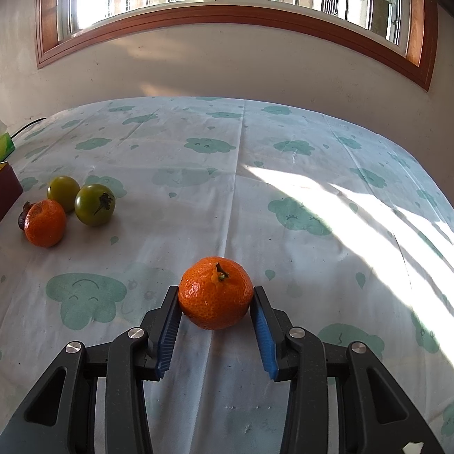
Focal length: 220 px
<question>Based on the photo, is the tangerine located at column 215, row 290 too wide to grip with fingers that open to 8cm?</question>
<answer>No.</answer>
<question>The tangerine is the target. Which way does the cloth located at column 332, row 218 have to move in the image to reach it, right or left?</question>
<answer>Left.</answer>
<question>For the cloth located at column 332, row 218 to reach the tangerine, which vertical direction in the image does it need to move?</question>
<answer>Down.</answer>
<question>If the tangerine were pushed to the cloth located at column 332, row 218, would it move closer to the viewer or farther from the viewer?</question>
<answer>Farther.</answer>
